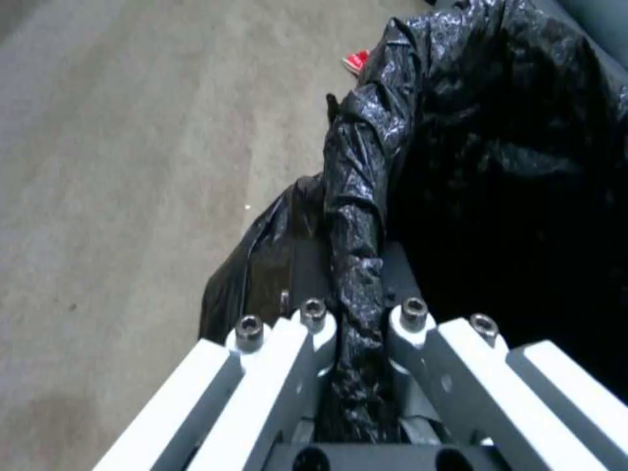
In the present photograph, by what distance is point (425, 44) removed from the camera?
0.141m

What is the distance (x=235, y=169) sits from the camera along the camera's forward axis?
63.4 cm

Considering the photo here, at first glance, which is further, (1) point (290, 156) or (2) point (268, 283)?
(1) point (290, 156)

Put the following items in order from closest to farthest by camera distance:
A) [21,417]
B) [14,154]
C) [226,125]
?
[21,417] < [14,154] < [226,125]

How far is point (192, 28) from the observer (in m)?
0.788

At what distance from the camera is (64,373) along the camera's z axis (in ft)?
1.248

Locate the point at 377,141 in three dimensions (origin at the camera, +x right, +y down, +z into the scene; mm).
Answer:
(23, -25, 117)

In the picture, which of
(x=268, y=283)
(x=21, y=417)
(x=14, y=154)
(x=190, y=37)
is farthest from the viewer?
(x=190, y=37)

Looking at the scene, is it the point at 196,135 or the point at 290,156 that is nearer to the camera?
the point at 196,135

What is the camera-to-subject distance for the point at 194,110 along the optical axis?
0.664 meters

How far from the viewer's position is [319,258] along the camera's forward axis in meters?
0.111

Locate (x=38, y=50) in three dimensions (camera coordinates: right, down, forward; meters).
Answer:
(-0.500, -0.248, 0.571)

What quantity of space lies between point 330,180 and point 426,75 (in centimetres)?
6.5

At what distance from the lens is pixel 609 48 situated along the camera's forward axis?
1186mm

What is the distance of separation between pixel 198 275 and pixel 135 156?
0.671 feet

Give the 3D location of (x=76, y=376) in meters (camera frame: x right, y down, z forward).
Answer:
(-0.290, 0.130, 0.384)

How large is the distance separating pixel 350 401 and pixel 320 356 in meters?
0.013

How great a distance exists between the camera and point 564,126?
16.6 cm

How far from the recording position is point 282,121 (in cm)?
76.2

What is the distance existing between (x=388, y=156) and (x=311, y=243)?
0.038 m

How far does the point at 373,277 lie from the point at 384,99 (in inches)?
2.22

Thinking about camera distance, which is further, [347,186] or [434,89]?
[434,89]

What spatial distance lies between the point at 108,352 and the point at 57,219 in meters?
0.174
